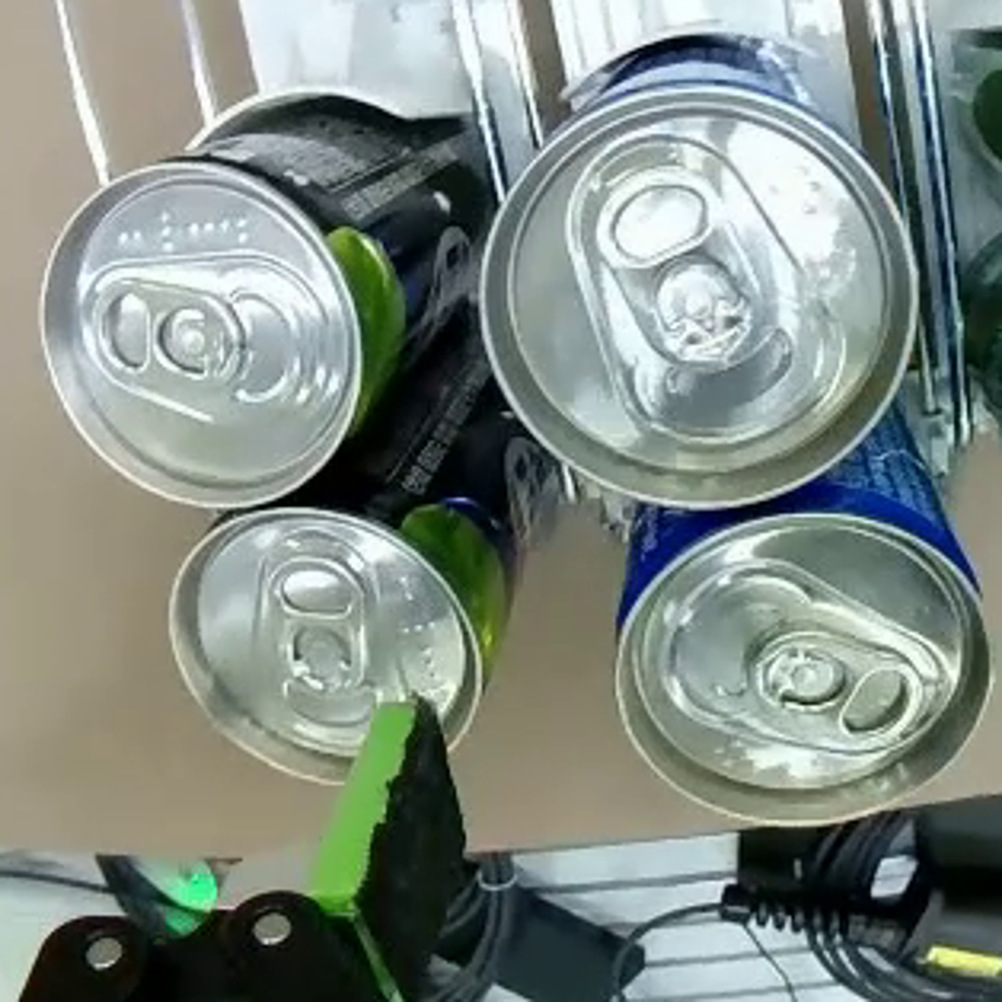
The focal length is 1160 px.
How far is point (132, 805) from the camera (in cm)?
34.8
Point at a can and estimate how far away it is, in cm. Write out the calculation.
Pixel: (700, 272)
Edges: (572, 115), (819, 471)
Apparent size = √((819 − 572)² + (471 − 115)²) = 433 px
Actual size ≈ 5.2 cm
Distance = focal length × actual size ÷ apparent size = 1160 × 5.2 ÷ 433 = 13.9 cm
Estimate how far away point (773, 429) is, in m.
0.139
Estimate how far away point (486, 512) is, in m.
0.195
